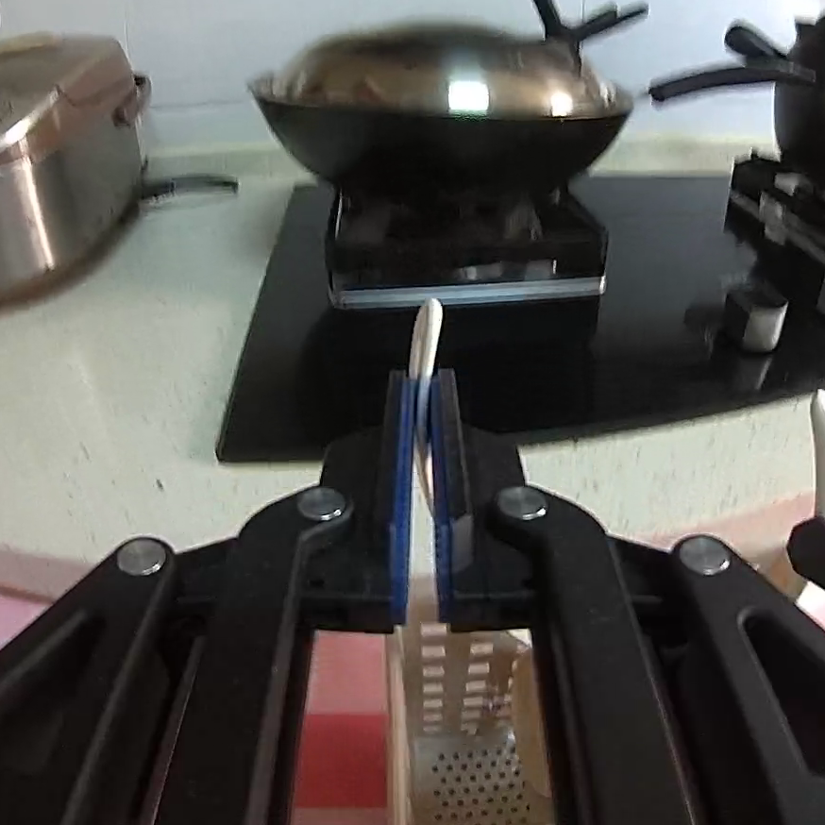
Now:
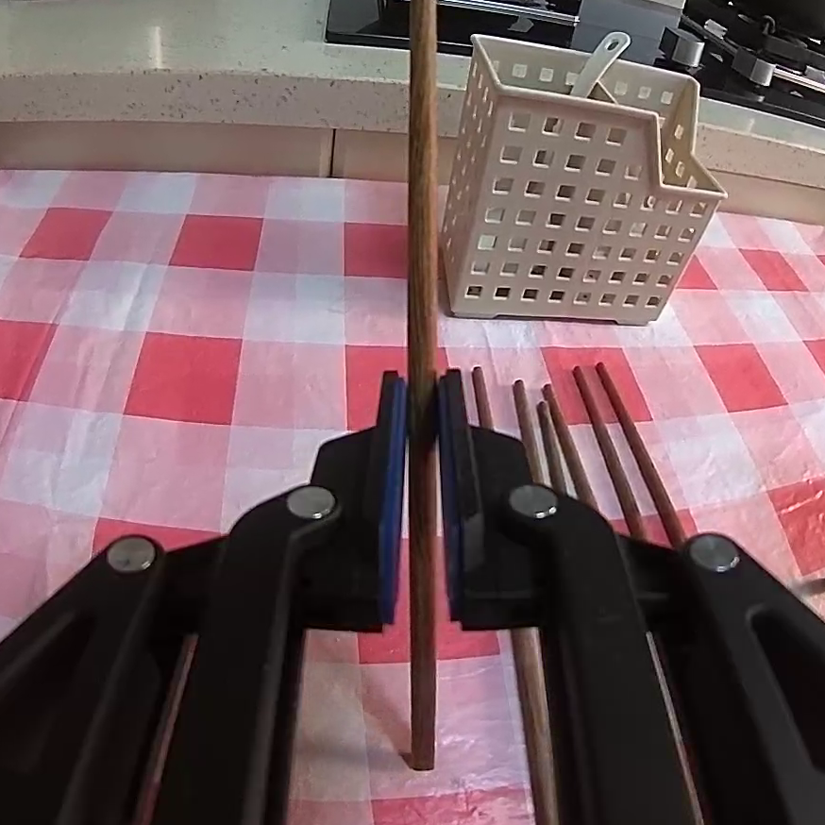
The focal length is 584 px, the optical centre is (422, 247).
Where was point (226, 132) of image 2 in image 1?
hidden
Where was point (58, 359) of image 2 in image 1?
out of view
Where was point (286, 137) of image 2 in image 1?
hidden
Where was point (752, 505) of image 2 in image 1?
out of view
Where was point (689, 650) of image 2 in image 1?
on the gripper
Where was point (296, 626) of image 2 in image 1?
on the gripper
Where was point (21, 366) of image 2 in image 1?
out of view
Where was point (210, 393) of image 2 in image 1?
out of view
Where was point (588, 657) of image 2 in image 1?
on the gripper
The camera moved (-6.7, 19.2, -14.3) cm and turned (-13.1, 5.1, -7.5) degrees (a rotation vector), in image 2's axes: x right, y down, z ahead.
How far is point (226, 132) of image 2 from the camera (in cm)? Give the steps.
In image 1: hidden, so can't triangulate
Depth by eye ≈ 40.9 cm
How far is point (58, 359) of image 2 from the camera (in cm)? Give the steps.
In image 1: out of view, so can't triangulate
Depth by eye ≈ 27.1 cm
